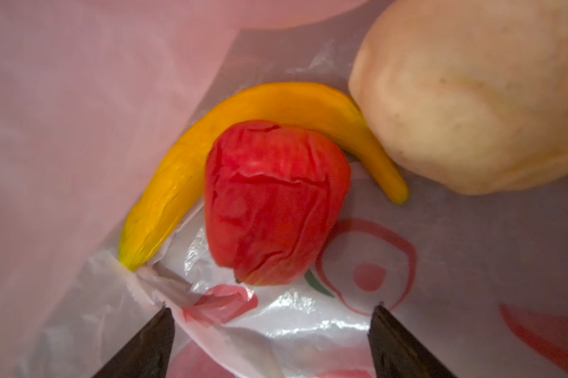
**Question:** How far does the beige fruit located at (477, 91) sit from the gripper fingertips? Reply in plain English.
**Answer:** The distance separating the beige fruit located at (477, 91) from the fingertips is 103 millimetres.

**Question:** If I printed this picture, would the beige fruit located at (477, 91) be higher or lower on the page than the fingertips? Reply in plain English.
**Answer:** In the picture, the beige fruit located at (477, 91) appears higher than the fingertips.

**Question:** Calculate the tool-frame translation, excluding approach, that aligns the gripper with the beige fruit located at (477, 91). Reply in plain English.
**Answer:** Aligning the claw with the beige fruit located at (477, 91) in the gripper frame takes 62 millimetres right and 80 millimetres up.

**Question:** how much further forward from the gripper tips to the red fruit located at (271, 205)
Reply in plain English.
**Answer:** The forward offset of the red fruit located at (271, 205) from the gripper's fingertips along the gripper's axis is 16 millimetres.

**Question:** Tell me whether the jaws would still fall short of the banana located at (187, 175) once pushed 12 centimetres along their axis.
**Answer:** No

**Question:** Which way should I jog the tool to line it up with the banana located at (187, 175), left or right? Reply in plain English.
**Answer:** Horizontally, the banana located at (187, 175) is offset from the gripper to the left.

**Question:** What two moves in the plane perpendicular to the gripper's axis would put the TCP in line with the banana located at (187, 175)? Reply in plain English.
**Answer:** Aligning the claw with the banana located at (187, 175) in the gripper's frame takes 53 millimetres left and 27 millimetres up.

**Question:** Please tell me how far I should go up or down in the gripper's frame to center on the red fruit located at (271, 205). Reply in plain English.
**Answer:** The up/down offset of the red fruit located at (271, 205) from the tool axis, in the gripper's own frame, is 42 millimetres up.

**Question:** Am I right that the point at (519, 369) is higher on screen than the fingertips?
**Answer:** No.

